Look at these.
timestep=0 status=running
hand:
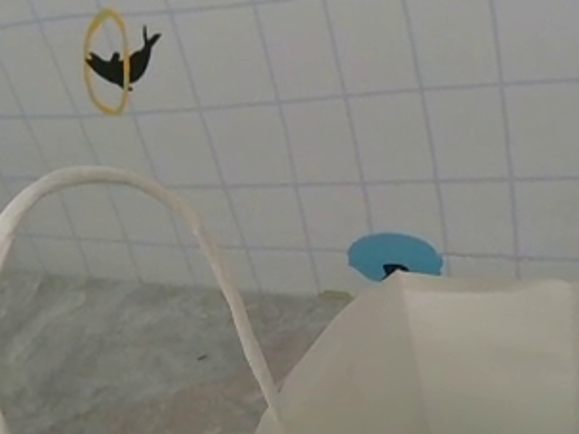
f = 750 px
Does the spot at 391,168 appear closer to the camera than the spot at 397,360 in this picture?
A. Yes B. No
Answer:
B.
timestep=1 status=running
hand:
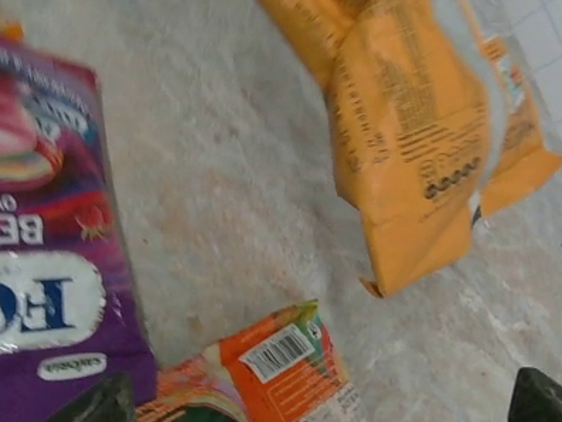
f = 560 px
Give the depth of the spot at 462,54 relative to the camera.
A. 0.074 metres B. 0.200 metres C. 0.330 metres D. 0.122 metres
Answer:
B.
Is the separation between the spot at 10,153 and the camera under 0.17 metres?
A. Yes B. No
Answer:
B.
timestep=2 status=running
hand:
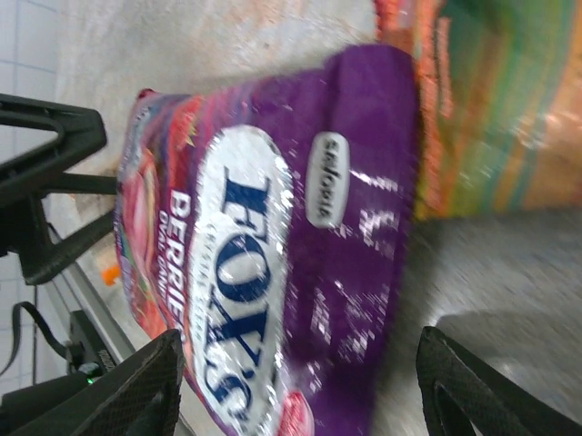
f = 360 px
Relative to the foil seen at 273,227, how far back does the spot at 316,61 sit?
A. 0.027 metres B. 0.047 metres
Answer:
A.
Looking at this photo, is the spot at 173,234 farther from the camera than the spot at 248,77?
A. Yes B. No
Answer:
B.
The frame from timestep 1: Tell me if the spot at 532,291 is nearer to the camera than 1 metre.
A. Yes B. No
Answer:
A.
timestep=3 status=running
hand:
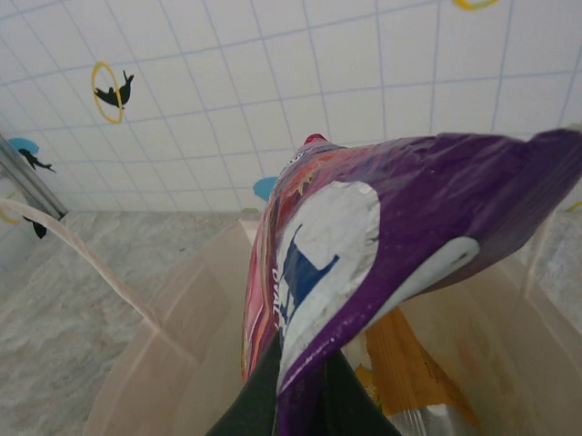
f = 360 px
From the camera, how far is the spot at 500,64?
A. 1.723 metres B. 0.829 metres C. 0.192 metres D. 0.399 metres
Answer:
D.
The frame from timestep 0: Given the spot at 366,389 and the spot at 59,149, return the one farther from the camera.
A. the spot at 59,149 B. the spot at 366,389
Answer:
A.
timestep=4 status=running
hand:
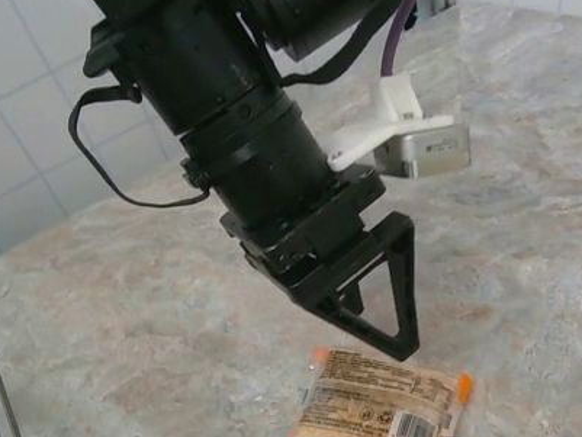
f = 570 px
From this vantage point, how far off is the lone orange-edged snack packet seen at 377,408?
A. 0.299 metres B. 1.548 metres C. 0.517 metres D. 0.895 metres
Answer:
A.
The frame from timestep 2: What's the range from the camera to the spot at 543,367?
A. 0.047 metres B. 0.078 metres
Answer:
B.
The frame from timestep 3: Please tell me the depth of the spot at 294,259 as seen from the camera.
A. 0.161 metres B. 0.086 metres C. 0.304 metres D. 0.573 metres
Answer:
B.
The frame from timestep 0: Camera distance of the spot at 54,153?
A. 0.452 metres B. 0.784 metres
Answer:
B.
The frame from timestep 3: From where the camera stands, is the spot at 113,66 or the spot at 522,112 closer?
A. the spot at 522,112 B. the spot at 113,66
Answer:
A.
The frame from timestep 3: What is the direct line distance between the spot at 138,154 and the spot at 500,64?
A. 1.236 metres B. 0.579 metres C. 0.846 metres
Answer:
B.
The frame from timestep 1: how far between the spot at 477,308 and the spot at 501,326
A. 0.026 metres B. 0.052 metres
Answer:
A.
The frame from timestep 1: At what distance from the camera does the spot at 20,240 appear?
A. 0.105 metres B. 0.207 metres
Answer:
B.
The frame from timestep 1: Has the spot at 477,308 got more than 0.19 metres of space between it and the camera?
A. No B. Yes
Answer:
B.
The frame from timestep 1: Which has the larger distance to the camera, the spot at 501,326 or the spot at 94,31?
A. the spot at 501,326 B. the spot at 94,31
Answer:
A.
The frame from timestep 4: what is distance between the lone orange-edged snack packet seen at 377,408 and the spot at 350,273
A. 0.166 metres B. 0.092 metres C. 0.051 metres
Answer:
B.
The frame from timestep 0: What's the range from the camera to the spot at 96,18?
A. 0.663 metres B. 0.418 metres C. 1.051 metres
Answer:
A.
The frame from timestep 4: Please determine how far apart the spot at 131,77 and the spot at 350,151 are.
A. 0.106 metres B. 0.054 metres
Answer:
A.
